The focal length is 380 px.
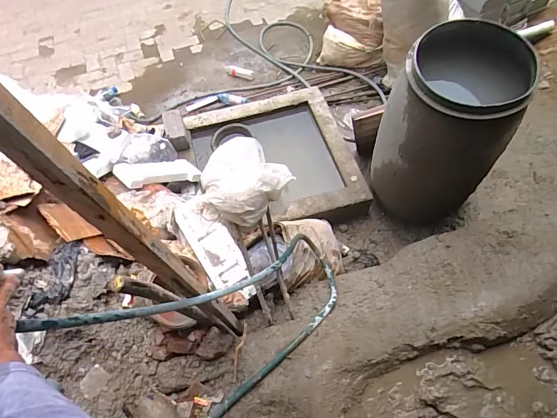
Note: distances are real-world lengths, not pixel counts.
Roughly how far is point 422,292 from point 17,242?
1409 millimetres

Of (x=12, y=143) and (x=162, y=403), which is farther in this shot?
(x=162, y=403)

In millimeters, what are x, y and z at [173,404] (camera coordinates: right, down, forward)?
(-346, 645, 1243)

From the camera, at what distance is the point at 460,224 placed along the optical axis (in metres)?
1.806

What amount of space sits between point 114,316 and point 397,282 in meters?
1.044

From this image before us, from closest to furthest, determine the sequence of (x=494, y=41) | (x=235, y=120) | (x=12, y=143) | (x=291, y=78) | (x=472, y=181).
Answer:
(x=12, y=143)
(x=494, y=41)
(x=472, y=181)
(x=235, y=120)
(x=291, y=78)

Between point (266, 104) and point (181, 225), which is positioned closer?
point (181, 225)

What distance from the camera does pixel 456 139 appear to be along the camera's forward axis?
1.322m

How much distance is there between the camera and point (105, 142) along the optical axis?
5.529ft

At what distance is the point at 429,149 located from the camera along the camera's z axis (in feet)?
4.587

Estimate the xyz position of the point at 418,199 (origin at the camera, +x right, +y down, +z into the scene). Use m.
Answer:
(0.668, -0.046, 1.793)

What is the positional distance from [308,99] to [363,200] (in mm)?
764

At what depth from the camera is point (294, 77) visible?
263.2cm

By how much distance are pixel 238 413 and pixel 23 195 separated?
1.042m

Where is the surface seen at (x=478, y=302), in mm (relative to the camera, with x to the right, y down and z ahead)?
(661, 310, 1245)

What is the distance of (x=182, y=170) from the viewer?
186.6cm

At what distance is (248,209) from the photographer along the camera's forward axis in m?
1.017

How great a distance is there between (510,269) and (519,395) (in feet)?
1.314

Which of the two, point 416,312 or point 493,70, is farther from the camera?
point 493,70

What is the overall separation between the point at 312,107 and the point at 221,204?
54.41 inches

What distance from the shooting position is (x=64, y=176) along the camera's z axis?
50.8cm

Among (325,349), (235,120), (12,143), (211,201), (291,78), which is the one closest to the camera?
(12,143)

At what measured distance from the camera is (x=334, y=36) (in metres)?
2.568
